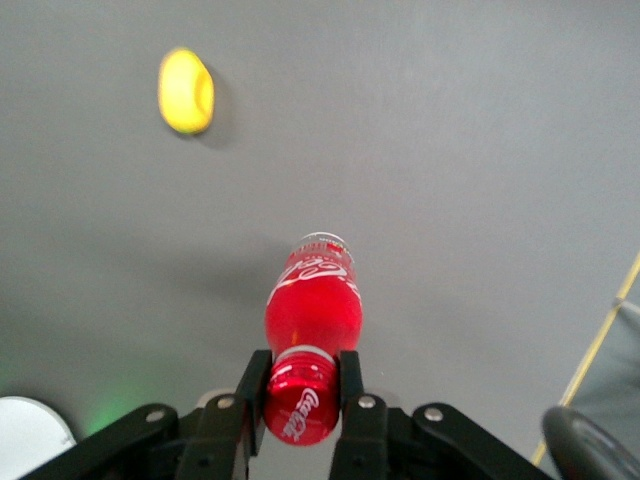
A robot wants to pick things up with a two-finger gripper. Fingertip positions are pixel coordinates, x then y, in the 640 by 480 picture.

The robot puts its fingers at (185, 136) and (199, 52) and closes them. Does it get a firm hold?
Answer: Yes

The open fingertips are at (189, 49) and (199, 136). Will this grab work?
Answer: Yes

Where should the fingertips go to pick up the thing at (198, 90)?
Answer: [[150, 92], [228, 96]]

